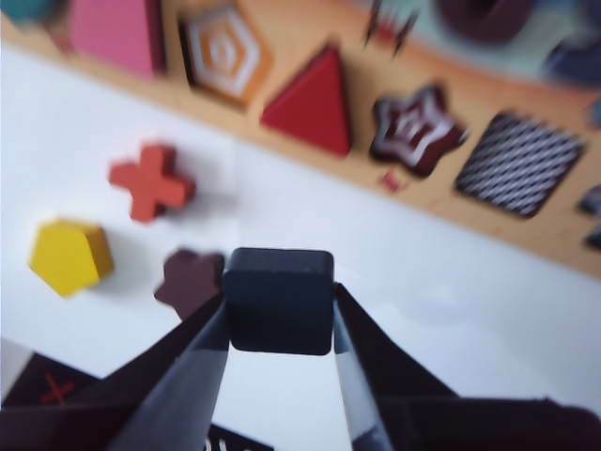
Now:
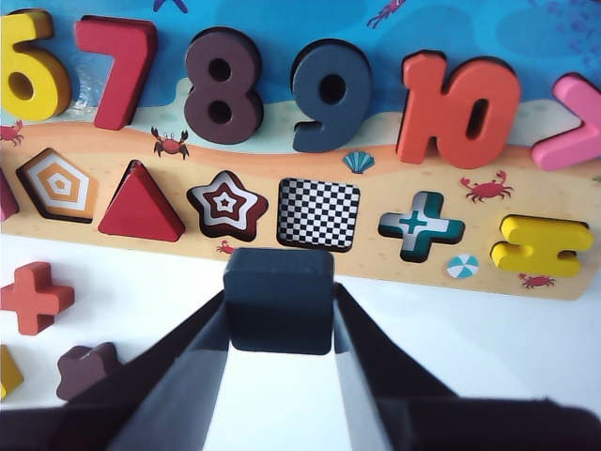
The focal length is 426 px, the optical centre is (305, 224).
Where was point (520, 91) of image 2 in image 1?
out of view
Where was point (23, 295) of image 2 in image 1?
[146, 176]
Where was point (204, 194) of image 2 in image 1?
[390, 109]
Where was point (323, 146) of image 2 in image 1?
[583, 81]
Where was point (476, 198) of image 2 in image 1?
out of view
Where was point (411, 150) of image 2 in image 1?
out of view
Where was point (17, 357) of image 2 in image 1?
[110, 243]
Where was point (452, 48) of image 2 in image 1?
out of view
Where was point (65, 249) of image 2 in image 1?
[201, 135]
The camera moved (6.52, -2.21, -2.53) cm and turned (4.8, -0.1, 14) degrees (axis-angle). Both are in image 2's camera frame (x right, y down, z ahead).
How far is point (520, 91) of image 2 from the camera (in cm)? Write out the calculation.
Same point in image 1: out of view, so can't triangulate
Depth ≈ 14.8 cm
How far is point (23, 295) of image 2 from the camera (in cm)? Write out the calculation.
Same point in image 1: (146, 176)
Lens distortion: small
With the camera's turn undone = (146, 176) rotated by (-4.8, 0.1, -14) degrees = (145, 251)
Shift in x = 145 - 23 = 122 px
Pixels from centre = 145 - 305 = -160 px
Depth = (focal length * move right - pixels from centre * move ahead) / shift = (426 * 6.52 - (-160) * (-2.53)) / 122 = (2777.52 - 404.8) / 122 = 2372.72 / 122 = 19.4 cm
